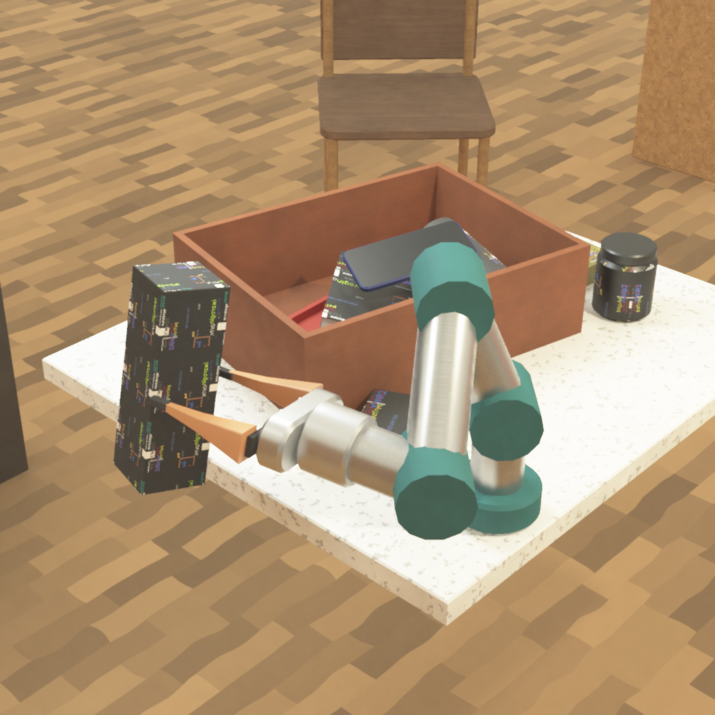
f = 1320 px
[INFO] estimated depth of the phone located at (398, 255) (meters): 1.57
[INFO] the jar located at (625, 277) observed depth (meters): 1.61
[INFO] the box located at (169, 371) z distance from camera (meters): 1.20
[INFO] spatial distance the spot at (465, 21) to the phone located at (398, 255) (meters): 2.12
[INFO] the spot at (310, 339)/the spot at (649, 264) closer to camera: spot at (310, 339)
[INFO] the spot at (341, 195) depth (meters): 1.70
